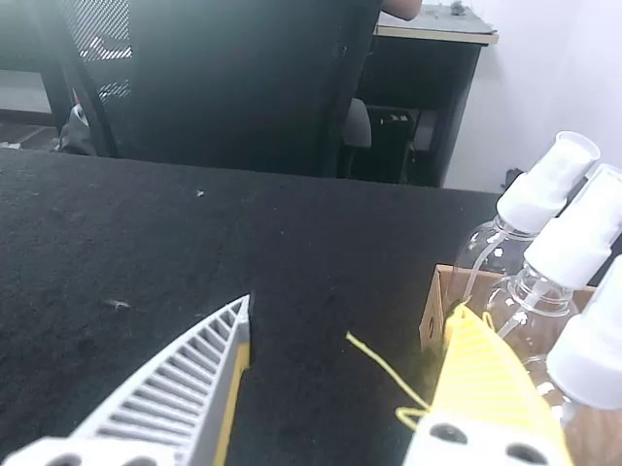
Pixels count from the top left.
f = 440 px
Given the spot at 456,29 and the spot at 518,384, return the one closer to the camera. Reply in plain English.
Depth-wise, of the spot at 456,29 and the spot at 518,384, the nearer is the spot at 518,384.
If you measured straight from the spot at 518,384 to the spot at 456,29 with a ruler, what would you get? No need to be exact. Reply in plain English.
The spot at 518,384 and the spot at 456,29 are 1.52 meters apart.
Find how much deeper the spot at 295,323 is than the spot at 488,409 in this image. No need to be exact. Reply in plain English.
The difference in camera distance, the spot at 295,323 minus the spot at 488,409, is 0.25 meters.
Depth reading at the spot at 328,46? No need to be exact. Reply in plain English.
The spot at 328,46 sits 0.68 meters from the camera.
